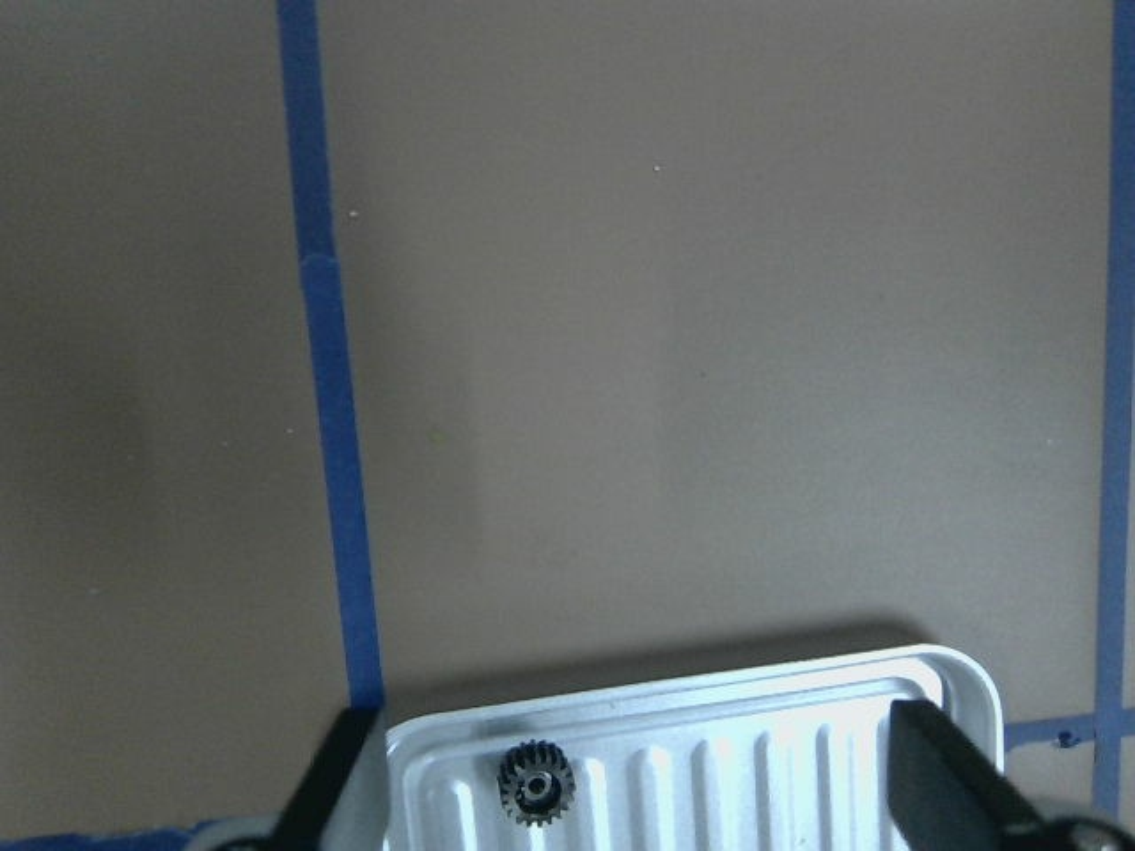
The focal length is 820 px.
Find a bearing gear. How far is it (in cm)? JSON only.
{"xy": [538, 780], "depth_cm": 23.9}
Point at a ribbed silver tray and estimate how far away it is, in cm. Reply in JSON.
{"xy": [758, 757], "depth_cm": 25.4}
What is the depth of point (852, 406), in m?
0.246
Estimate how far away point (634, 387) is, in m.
0.237
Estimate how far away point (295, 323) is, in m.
0.222
